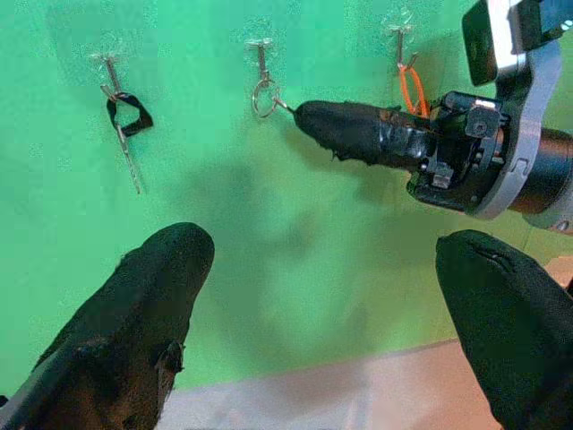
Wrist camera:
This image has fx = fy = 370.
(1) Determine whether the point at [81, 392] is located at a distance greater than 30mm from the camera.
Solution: yes
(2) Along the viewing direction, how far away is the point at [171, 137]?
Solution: approximately 24.0cm
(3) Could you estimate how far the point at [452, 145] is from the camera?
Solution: approximately 18.1cm
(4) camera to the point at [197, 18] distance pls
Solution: approximately 21.1cm
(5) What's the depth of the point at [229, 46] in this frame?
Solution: approximately 22.1cm
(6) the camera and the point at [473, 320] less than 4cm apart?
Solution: no
